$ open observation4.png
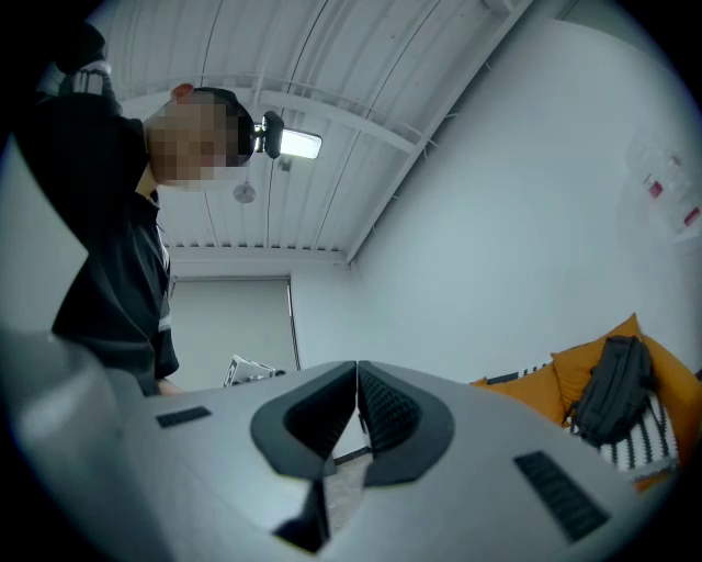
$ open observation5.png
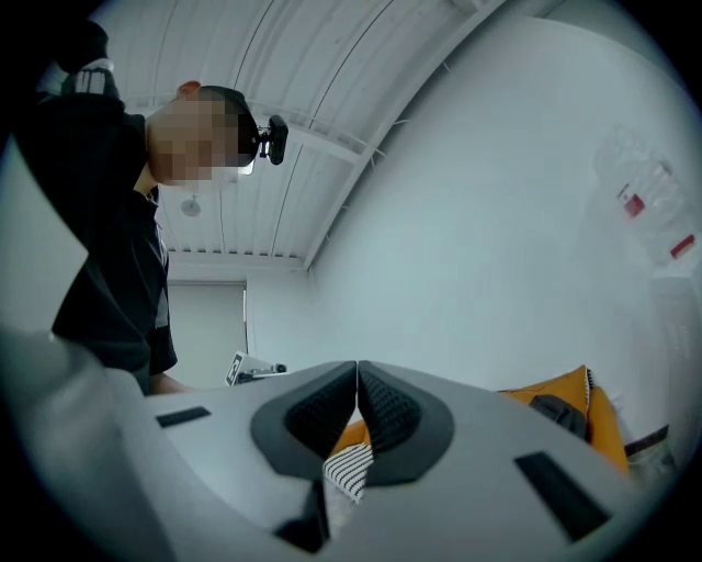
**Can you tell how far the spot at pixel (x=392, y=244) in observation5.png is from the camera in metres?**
The camera is 1.30 m from the spot at pixel (x=392, y=244) in observation5.png.

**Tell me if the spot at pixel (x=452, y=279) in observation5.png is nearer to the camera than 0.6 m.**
No.

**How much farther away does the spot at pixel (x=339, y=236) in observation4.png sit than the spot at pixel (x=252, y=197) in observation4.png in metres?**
Approximately 1.22 m.

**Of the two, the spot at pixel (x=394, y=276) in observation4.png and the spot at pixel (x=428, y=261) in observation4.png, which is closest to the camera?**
The spot at pixel (x=428, y=261) in observation4.png, I think.

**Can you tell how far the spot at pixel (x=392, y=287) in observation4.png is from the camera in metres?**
1.94 m or so.

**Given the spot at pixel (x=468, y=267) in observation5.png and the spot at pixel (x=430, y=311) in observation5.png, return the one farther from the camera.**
The spot at pixel (x=430, y=311) in observation5.png, it's more distant.

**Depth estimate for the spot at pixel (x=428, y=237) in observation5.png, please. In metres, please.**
It's 1.04 m away.

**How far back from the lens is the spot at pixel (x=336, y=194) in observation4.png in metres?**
Estimated at 1.83 m.

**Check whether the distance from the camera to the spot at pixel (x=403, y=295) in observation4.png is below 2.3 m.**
Yes.

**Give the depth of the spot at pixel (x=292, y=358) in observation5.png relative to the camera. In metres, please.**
Its depth is about 1.92 m.

